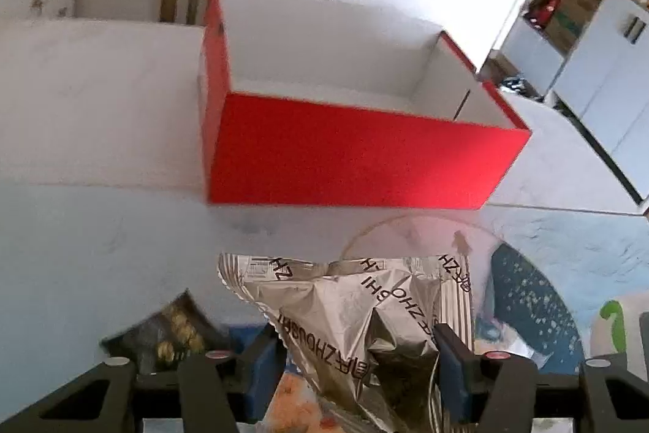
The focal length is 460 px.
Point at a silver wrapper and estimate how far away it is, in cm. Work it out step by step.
Position in the image: (353, 322)
Edges: (344, 427), (345, 260)
Span in pixels = √((345 − 344)² + (427 − 260)²) = 167 px
True span ≈ 5.4 cm
Distance = focal length × true span ÷ span in pixels = 460 × 5.4 ÷ 167 = 14.9 cm
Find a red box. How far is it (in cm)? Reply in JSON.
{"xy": [356, 111], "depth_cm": 32.4}
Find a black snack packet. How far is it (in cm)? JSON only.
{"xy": [176, 330], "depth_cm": 24.6}
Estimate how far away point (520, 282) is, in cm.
42.3
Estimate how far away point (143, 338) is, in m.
0.236
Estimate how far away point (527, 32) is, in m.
2.813
